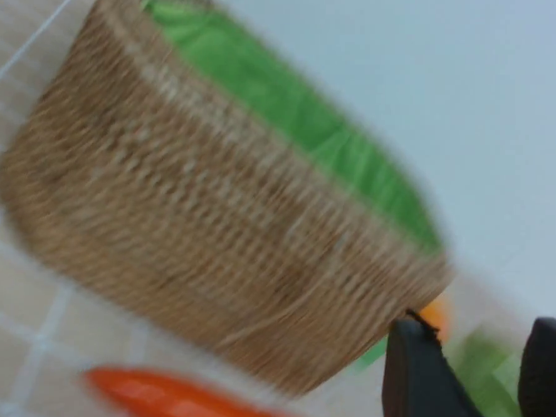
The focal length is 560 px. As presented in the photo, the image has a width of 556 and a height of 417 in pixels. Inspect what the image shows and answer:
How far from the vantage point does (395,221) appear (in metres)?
0.421

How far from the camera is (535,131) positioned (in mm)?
837

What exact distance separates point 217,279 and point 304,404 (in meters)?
0.131

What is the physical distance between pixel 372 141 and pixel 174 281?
0.212 metres

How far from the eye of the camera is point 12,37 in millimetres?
424

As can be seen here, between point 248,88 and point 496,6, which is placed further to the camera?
point 496,6

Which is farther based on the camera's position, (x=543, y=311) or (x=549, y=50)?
(x=543, y=311)

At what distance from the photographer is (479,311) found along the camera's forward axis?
0.847 m

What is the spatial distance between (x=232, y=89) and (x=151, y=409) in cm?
23.4

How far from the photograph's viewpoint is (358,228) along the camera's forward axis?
0.982ft

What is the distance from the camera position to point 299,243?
0.970 feet

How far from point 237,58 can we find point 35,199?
0.182m

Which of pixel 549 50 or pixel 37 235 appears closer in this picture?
pixel 37 235

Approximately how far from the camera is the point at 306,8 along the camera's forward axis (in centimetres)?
71.8

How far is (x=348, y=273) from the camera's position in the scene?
1.017ft

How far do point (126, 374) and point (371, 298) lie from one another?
0.455 ft

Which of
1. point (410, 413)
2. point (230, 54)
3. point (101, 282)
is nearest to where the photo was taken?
point (410, 413)

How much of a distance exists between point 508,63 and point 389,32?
0.171 meters

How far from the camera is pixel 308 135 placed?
43.7cm

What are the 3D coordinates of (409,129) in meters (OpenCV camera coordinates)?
(0.188, -0.113, 0.819)

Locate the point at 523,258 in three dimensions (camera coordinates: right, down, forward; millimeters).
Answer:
(406, 84, 958)

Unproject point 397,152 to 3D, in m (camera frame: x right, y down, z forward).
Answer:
(0.174, -0.082, 0.836)

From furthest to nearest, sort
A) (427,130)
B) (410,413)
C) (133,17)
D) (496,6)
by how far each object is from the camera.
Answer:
(427,130) → (496,6) → (133,17) → (410,413)
